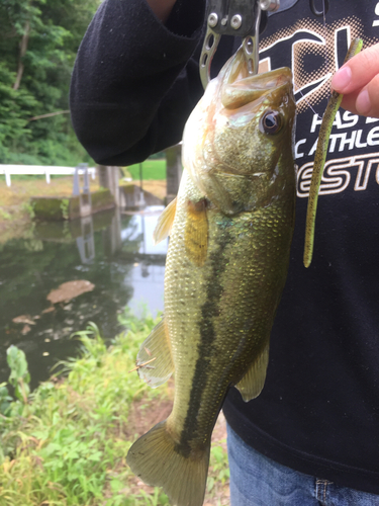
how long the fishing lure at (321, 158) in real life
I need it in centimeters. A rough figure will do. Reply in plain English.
Approximately 14 cm.
